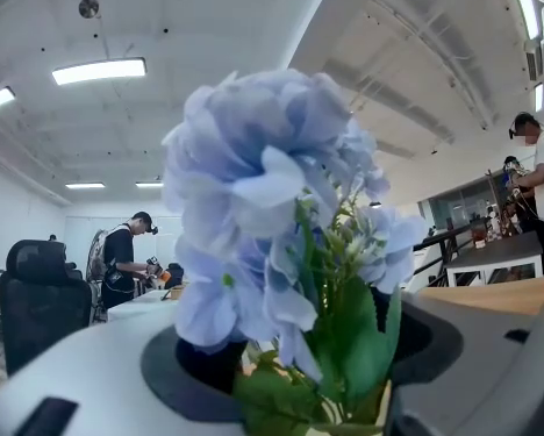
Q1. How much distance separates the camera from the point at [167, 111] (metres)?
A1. Depth: 2.75 m.

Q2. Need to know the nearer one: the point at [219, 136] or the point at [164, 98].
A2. Pretty sure it's the point at [219, 136].

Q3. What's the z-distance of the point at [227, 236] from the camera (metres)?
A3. Maybe 0.07 m.

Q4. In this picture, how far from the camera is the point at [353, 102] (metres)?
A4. It's about 2.58 m away.

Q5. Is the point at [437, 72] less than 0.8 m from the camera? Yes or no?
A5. no

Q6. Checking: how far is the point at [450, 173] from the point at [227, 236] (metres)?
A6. I get 6.90 m.

